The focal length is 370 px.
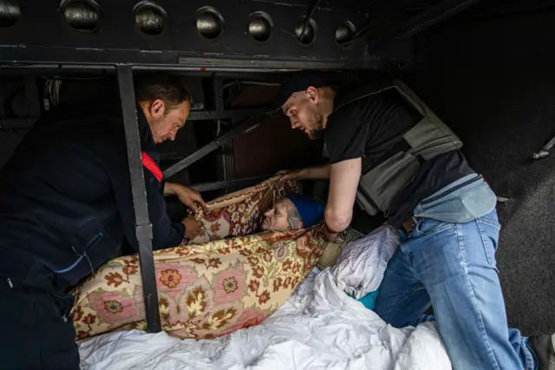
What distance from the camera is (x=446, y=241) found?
5.08 feet

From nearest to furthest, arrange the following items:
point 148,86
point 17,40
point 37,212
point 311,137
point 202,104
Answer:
point 17,40
point 37,212
point 148,86
point 311,137
point 202,104

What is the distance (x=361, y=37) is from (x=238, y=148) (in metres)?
1.22

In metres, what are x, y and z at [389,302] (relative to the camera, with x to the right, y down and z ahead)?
(0.57, 0.60, 1.91)

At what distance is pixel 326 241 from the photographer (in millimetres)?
2176

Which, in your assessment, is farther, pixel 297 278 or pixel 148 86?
pixel 297 278

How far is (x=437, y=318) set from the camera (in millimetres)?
1547

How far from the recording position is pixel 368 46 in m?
1.58

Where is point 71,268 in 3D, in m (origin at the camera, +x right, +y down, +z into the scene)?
(-0.73, 0.30, 1.33)

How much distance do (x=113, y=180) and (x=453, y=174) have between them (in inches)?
54.3

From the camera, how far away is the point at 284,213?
89.0 inches

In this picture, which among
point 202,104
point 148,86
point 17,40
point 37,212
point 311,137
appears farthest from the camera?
point 202,104

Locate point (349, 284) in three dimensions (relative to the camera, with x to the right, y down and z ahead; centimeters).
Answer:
(37, 50, 189)

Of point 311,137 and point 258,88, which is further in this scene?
point 258,88

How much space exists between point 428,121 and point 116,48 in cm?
130

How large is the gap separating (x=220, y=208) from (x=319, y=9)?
4.35 ft

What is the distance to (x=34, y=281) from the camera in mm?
1202

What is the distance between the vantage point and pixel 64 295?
1314 millimetres

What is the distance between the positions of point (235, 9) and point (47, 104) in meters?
1.35

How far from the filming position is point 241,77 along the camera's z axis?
2.37 m

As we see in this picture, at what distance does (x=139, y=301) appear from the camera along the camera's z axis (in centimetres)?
156

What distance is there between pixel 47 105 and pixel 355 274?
6.14 feet
